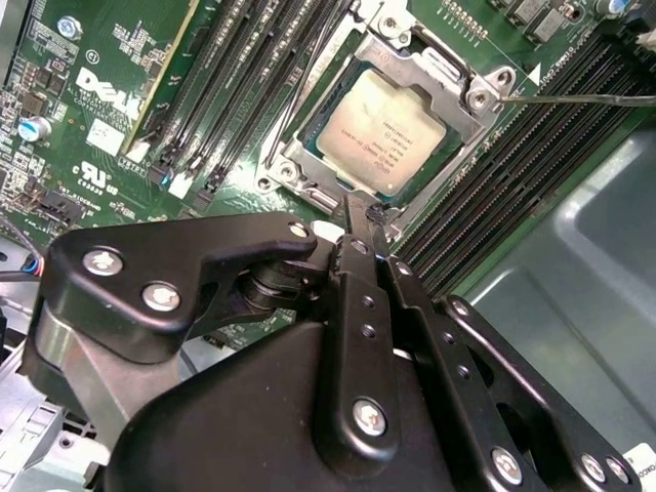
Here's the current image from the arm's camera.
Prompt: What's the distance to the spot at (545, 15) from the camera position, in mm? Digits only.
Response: 149

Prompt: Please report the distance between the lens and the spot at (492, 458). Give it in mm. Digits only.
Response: 65

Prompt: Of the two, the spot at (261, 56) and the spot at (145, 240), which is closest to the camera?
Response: spot at (145, 240)

